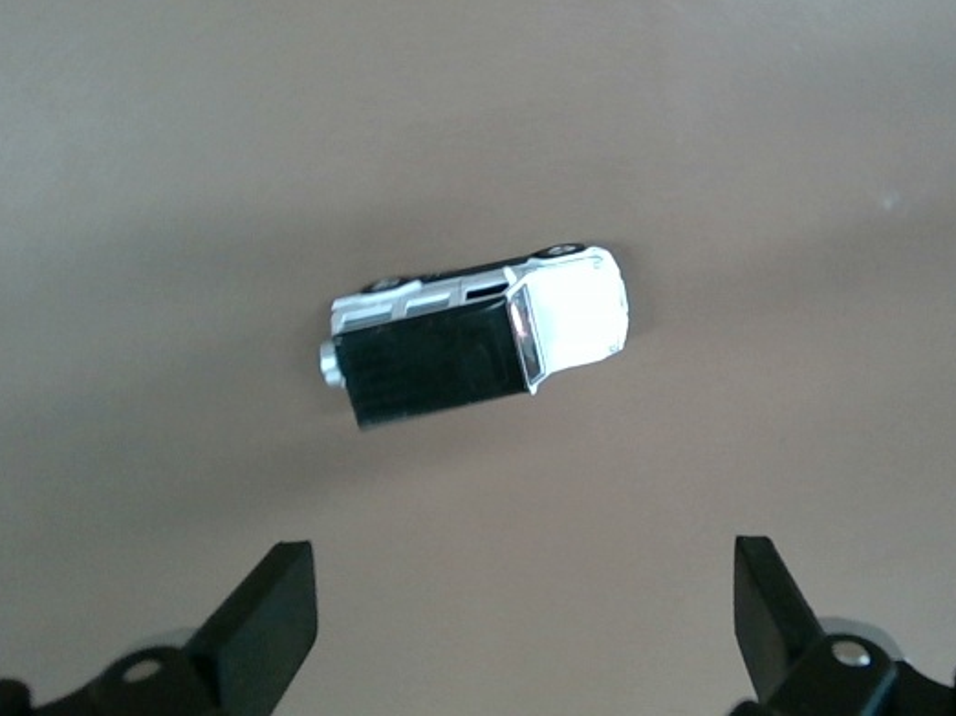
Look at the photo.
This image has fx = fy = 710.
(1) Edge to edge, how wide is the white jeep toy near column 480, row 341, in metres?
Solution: 0.058 metres
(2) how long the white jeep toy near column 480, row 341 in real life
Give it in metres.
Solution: 0.132 metres
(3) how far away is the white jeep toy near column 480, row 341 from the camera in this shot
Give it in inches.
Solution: 11.3 inches
